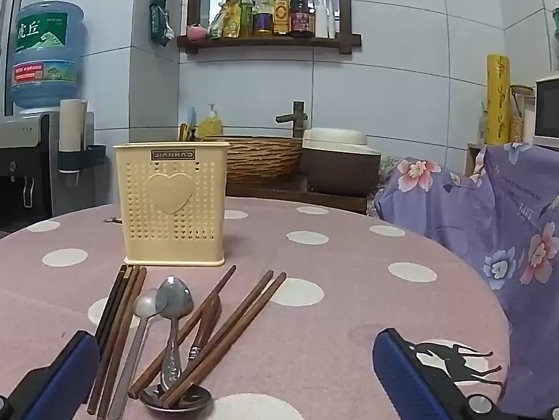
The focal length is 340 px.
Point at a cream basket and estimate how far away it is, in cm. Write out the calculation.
Position in the image: (170, 186)
Opposite edges: (121, 203), (224, 203)
Size in the image = 224 − 121 = 103 px
Actual size ≈ 13.2 cm
Distance from the camera = focal length × actual size / size in the image = 340 × 13.2 / 103 = 43.6 cm
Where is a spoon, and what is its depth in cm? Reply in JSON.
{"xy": [151, 301], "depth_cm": 34.9}
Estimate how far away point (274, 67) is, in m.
1.320
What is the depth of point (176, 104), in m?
1.458
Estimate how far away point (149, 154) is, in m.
0.398
